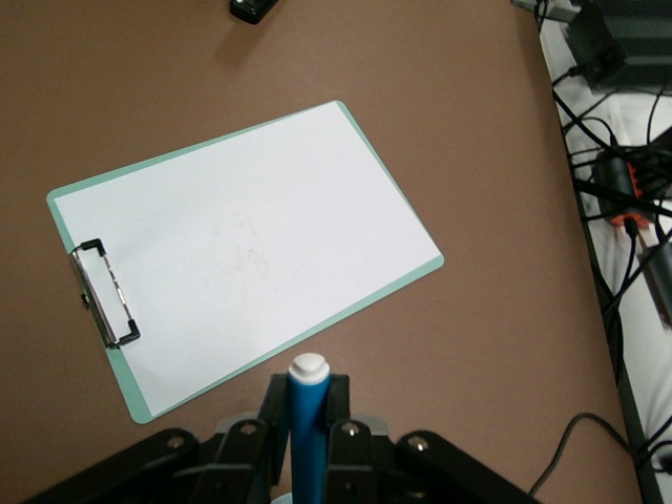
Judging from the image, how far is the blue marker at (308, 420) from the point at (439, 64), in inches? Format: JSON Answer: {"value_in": 19.7}
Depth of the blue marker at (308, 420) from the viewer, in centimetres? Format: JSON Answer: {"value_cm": 14.2}
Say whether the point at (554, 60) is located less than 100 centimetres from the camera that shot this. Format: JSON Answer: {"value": true}
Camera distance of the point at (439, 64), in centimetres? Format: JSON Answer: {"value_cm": 51.8}
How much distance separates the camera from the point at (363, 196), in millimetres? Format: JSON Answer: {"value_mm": 419}
